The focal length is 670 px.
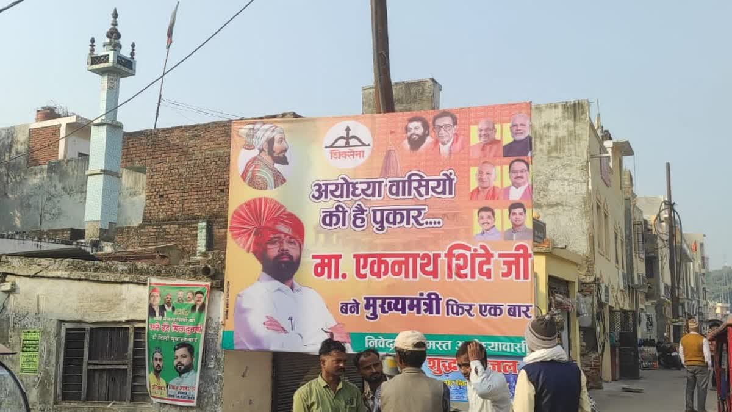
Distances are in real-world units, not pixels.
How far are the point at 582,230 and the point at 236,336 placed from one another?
12620 millimetres

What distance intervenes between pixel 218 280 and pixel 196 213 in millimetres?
9225

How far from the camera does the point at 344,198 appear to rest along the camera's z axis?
7.43 m

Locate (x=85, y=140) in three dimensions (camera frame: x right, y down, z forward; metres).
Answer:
(-13.03, -3.06, 30.98)

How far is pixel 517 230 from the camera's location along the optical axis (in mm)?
6789

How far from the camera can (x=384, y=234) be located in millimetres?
7277

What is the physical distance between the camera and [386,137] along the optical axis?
7.37m

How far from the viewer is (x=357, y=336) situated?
7.29m

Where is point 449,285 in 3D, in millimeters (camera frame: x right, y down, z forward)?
(875, 840, 7004)

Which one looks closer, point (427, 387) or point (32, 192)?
point (427, 387)

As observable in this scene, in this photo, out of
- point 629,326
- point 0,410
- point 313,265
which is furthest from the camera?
point 629,326

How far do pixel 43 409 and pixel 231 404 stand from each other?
2765 mm

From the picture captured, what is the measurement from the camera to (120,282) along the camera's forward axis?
9.11 meters

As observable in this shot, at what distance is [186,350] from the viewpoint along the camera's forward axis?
8.57 meters

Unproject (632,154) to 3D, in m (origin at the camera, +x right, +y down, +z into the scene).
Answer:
(10.48, -2.01, 26.17)

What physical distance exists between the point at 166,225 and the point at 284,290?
1114cm

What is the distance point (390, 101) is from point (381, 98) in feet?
0.50

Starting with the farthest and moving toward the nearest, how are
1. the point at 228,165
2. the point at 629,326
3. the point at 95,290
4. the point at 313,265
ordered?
the point at 629,326
the point at 228,165
the point at 95,290
the point at 313,265

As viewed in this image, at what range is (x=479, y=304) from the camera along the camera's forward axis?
22.6ft

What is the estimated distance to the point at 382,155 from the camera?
24.1 feet

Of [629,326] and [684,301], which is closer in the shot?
[629,326]

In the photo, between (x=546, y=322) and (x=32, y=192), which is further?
(x=32, y=192)

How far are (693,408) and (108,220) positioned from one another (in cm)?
1634
